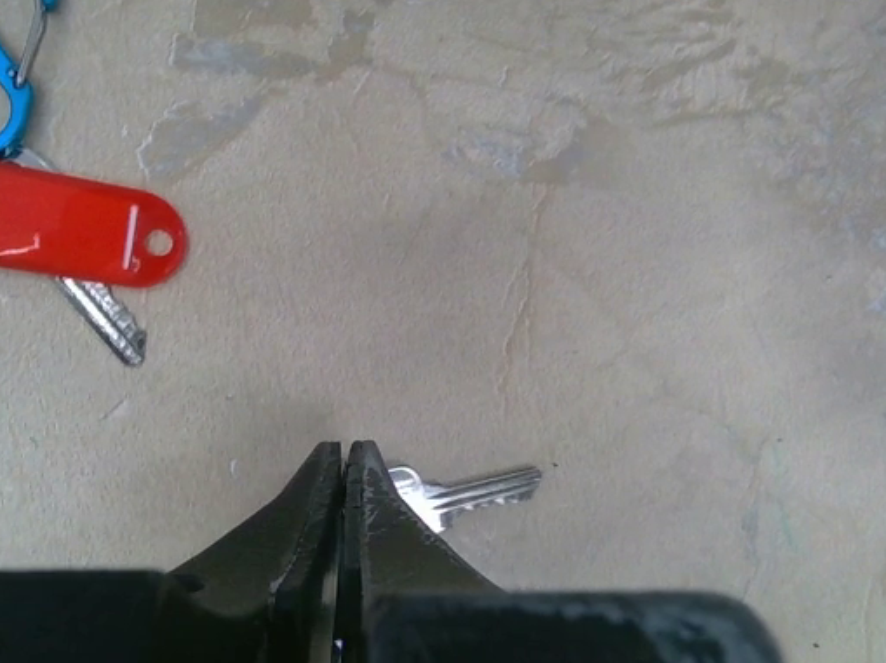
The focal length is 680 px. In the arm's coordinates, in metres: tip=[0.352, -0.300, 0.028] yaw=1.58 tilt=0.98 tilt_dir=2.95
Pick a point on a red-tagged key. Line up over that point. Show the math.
Red-tagged key: at (35, 221)
Spot straight below the gripper: (331, 456)
Gap right in the image ≈ -0.067 m
Gap up in the image ≈ 0.050 m
Image right, in the arm's axes = (cos(yaw), sin(yaw)) = (cos(1.58), sin(1.58)) = (-0.009, 1.000)
Image up, in the arm's axes = (-sin(yaw), cos(yaw)) = (-1.000, -0.009)
Move = gap right × image right + gap up × image up = -0.067 × (-0.009, 1.000) + 0.050 × (-1.000, -0.009) = (-0.049, -0.067) m
Goal = tip + move = (0.352, -0.300) + (-0.049, -0.067) = (0.303, -0.367) m
Length of the move = √((-0.049)² + (-0.067)²) = 0.083 m
Lined up before moving (within 0.02 m)? 0.083 ≥ 0.02, so no
